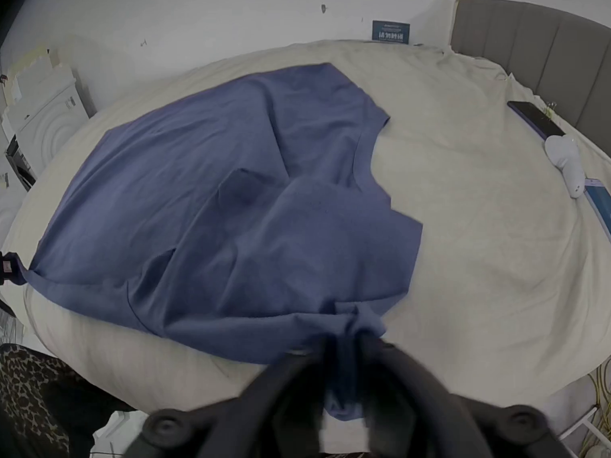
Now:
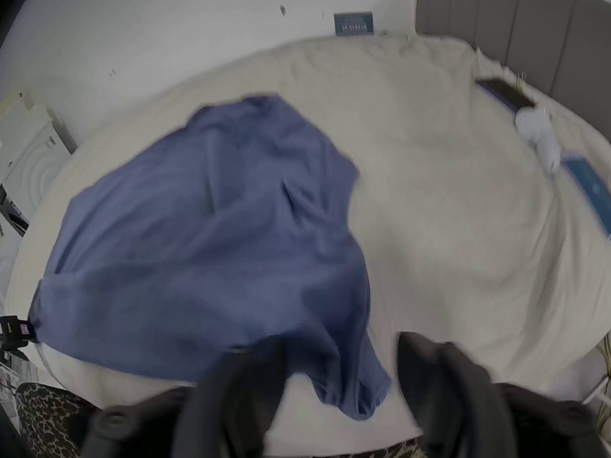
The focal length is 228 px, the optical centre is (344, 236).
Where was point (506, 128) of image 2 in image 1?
[537, 149]
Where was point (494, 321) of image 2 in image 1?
[526, 321]
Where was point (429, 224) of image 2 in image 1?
[470, 222]
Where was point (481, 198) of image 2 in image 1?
[515, 207]
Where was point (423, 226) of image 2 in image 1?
[465, 223]
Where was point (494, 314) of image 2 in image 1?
[527, 315]
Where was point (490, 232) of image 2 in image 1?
[524, 238]
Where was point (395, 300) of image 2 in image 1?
[439, 290]
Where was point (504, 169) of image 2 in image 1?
[535, 185]
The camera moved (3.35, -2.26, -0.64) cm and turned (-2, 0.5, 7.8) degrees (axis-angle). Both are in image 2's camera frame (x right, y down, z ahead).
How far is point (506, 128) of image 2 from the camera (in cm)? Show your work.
Match in image 1: (537, 149)
Lens distortion: too large to triangulate
Depth ~ 26.0 cm
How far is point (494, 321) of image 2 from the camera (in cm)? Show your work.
Match in image 1: (526, 321)
Lens distortion: too large to triangulate
Depth ~ 14.2 cm
